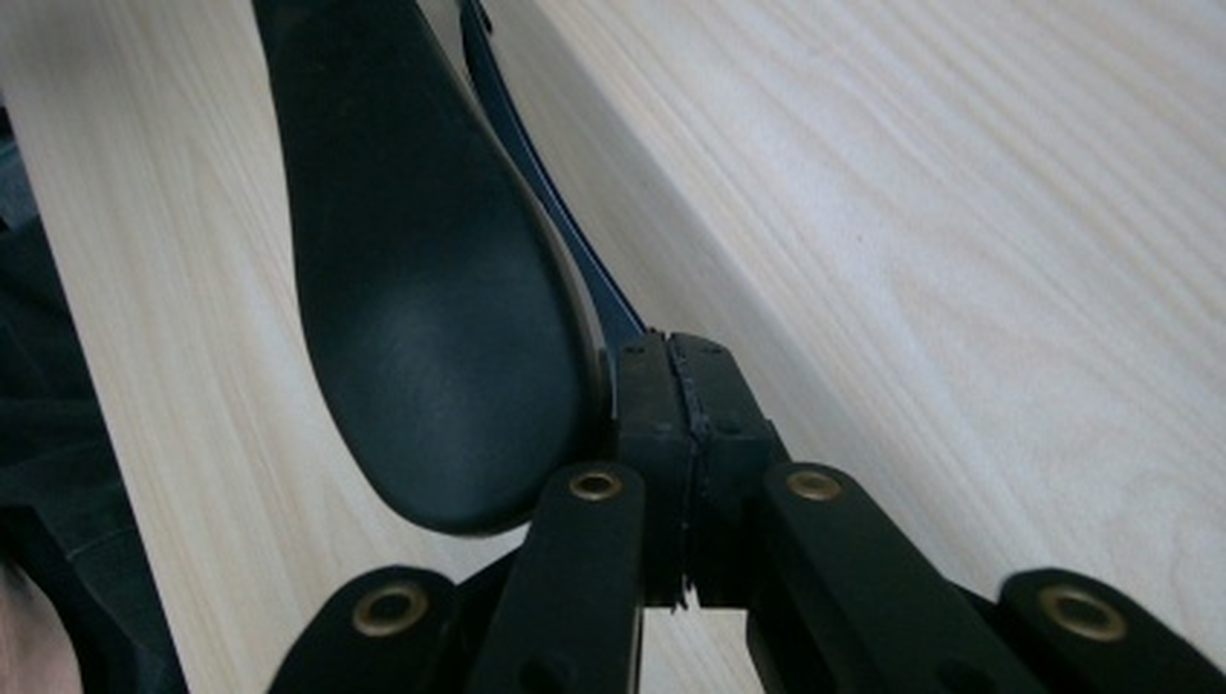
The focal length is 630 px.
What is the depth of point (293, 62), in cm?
11.8
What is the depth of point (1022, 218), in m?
0.176
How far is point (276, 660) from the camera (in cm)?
18.7
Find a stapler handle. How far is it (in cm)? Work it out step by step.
Pixel: (420, 290)
Edges: (297, 297), (530, 208)
Size in pixels = sqrt((530 - 297)**2 + (297 - 208)**2) = 249 px
Physical size ~ 3.6 cm
Distance = focal length * physical size / size in pixels = 630 * 3.6 / 249 = 9.1 cm
